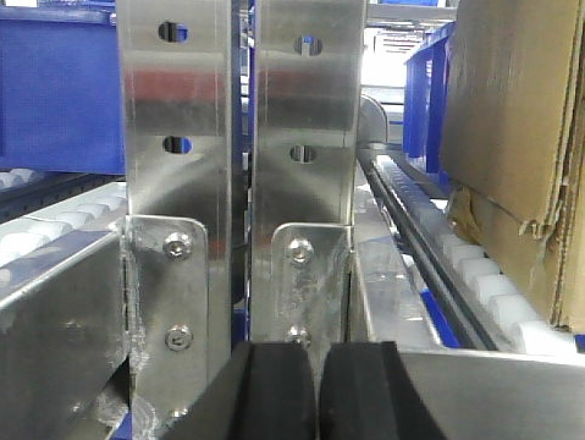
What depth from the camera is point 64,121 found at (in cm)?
70.3

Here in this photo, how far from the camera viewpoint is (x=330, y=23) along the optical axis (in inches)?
10.08

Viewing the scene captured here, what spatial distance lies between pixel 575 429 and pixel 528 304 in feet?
0.50

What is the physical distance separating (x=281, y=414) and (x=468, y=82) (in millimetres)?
494

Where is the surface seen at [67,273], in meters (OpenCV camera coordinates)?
(-0.086, 0.020, 0.236)

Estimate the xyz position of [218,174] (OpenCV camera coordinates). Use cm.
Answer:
(-3.3, -2.1, 27.1)

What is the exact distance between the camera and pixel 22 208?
0.76m

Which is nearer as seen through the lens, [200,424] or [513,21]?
[200,424]

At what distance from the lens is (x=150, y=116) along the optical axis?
26.8 centimetres

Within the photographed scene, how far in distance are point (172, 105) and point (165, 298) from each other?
9.1cm

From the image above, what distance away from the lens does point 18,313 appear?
0.650ft

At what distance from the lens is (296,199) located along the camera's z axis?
284 mm

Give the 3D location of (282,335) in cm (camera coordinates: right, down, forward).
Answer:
(-0.5, 5.7, 30.1)

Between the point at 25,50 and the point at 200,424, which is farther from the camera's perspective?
the point at 25,50

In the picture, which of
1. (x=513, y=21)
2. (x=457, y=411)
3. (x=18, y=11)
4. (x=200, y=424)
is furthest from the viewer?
(x=18, y=11)

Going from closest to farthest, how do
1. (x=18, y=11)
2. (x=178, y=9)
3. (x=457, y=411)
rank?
(x=457, y=411) < (x=178, y=9) < (x=18, y=11)

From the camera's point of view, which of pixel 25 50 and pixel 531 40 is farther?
pixel 25 50

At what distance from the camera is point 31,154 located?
28.43 inches

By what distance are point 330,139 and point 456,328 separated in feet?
0.50

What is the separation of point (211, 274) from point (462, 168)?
0.29m

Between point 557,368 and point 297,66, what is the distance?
0.529 feet

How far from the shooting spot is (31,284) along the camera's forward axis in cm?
20.8

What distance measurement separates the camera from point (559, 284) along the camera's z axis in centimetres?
27.3
